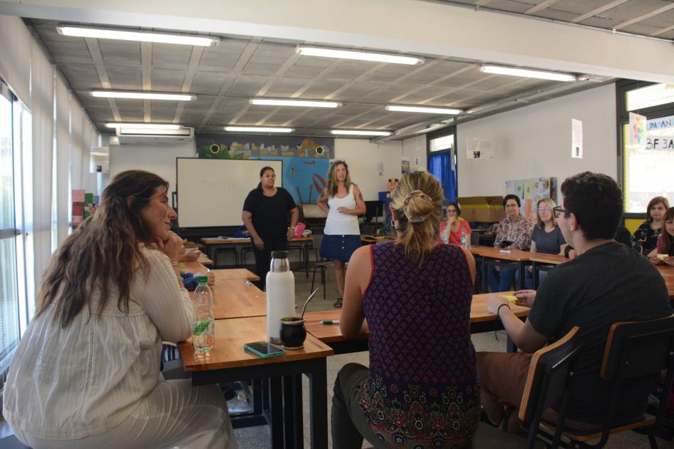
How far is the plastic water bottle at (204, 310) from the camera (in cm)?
175.6
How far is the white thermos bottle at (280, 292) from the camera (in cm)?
177.9
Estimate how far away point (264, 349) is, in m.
1.66
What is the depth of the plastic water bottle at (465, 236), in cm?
548.8
